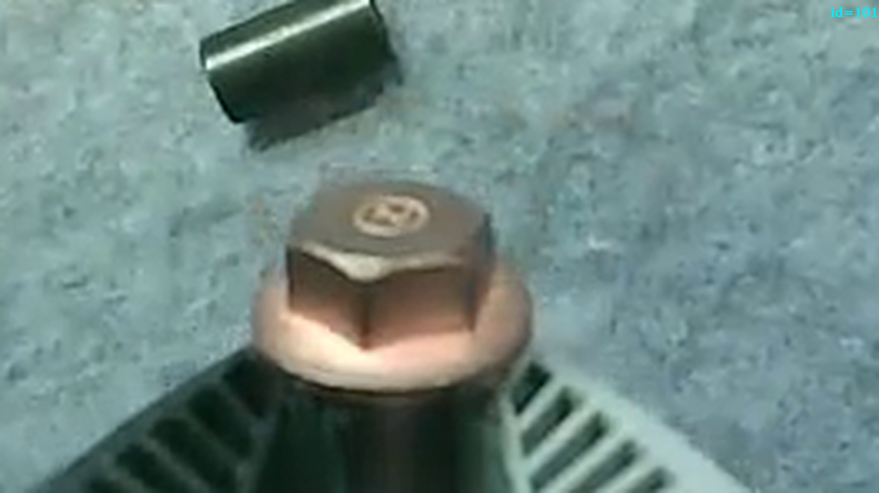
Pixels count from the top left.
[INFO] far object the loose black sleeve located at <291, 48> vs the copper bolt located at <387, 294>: The loose black sleeve.
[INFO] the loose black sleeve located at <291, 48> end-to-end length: 0.035m.
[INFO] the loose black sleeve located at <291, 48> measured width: 0.019m.
